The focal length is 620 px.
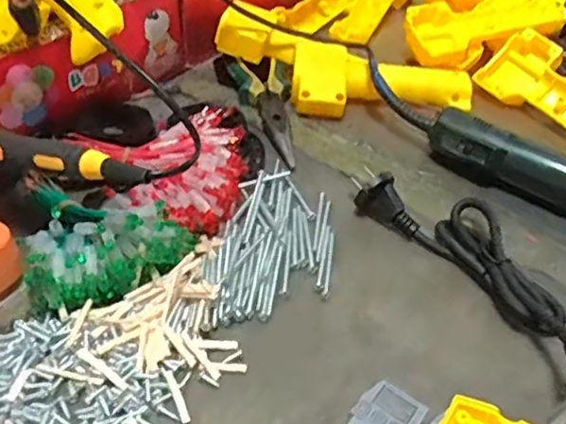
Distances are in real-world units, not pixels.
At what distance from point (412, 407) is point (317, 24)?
456 millimetres

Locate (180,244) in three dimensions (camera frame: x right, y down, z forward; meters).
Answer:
(-0.066, 0.021, 0.404)

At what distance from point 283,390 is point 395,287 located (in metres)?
0.107

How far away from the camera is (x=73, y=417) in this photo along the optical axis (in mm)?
331

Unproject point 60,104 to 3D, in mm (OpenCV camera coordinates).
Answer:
(-173, -84, 491)

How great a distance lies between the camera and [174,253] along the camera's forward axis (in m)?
0.400

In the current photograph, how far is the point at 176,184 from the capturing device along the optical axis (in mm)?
426

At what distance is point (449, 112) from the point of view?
0.490m

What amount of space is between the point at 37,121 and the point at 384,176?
0.266 m

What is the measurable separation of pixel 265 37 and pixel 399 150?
15.8 cm

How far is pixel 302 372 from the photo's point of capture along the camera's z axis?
0.360m

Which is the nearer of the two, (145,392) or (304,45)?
(145,392)

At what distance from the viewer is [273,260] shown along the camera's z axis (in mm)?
412

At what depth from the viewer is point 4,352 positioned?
350 mm

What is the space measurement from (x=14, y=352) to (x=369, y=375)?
0.201m

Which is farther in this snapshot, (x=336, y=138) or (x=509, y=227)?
(x=336, y=138)

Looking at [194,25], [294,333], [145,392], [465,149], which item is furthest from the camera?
[194,25]

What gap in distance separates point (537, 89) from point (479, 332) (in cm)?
28.1

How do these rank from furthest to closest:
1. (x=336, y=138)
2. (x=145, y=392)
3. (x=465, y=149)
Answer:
(x=336, y=138)
(x=465, y=149)
(x=145, y=392)

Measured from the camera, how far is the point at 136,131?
0.528 metres

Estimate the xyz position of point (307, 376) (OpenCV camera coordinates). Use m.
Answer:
(0.014, 0.095, 0.358)

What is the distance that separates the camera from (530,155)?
461 mm

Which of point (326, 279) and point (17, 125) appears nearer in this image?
point (326, 279)
